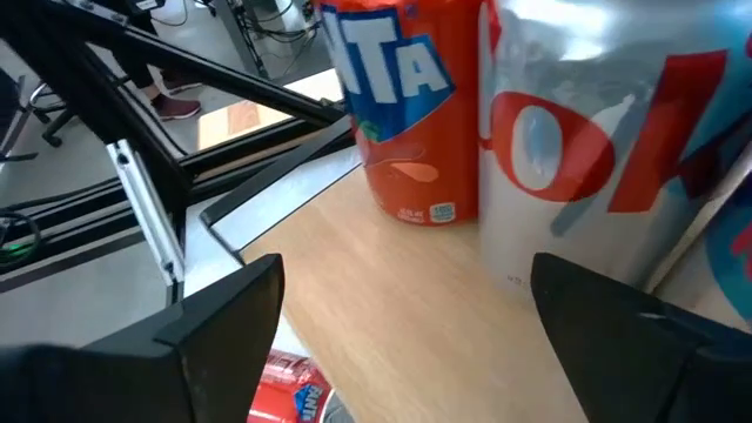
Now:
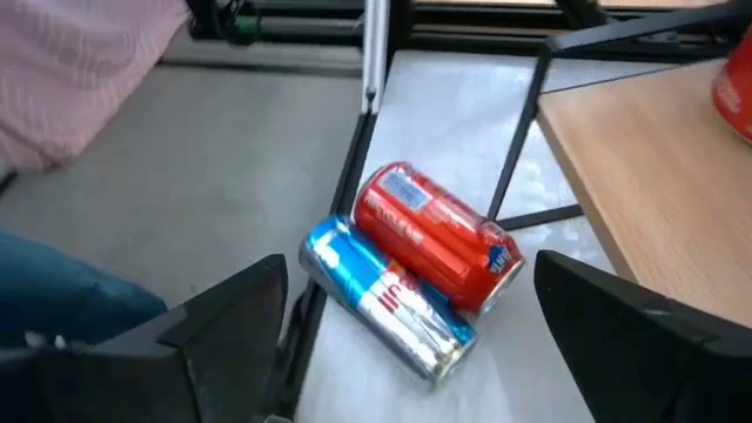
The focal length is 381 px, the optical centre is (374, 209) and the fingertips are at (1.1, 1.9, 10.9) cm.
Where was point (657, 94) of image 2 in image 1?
[336, 203]
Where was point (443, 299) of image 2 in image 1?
out of view
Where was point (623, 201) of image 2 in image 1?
[329, 334]
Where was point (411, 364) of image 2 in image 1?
out of view
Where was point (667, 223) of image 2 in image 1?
[368, 336]
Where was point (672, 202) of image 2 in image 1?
[369, 311]
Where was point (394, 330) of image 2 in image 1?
out of view
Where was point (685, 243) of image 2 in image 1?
[386, 349]
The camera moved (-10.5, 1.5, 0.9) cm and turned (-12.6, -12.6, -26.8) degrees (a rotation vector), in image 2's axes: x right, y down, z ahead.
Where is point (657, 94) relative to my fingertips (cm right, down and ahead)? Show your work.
Same point in image 1: (336, 203)
Lens distortion: small
Without the rotation = (336, 203) rotated by (12.6, 12.6, 26.8) degrees = (444, 123)
Disparity in x = 444 - 657 = -213 px
Pixels from centre = 444 - 374 = 70 px
Depth = (focal length × move right - pixels from centre × move ahead) / disparity = (381 × (-10.5) - 70 × 0.9) / (-213) = (-4000.5 - 63) / (-213) = -4063.5 / (-213) = 19.1 cm
Right of the camera ≈ 14.4 cm
Down from the camera ≈ -5.9 cm
From the fingertips = (right, down, depth) - fingertips = (14.4, -5.9, 19.1) - (1.1, 1.9, 10.9) = (13.3, -7.8, 8.2) cm
Between the fingers? no
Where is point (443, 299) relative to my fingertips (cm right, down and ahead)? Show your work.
Same point in image 1: out of view, so can't triangulate
Estimated depth ≈ 25.7 cm
Right of the camera = (x - centre x) × depth / focal length = (443 - 374) × 25.7 / 381 = 4.7 cm
Down from the camera = (y - centre y) × depth / focal length = (299 - 209) × 25.7 / 381 = 6.1 cm
From the fingertips = (right, down, depth) - fingertips = (4.7, 6.1, 25.7) - (1.1, 1.9, 10.9) = (3.6, 4.2, 14.8) cm
Between the fingers? no
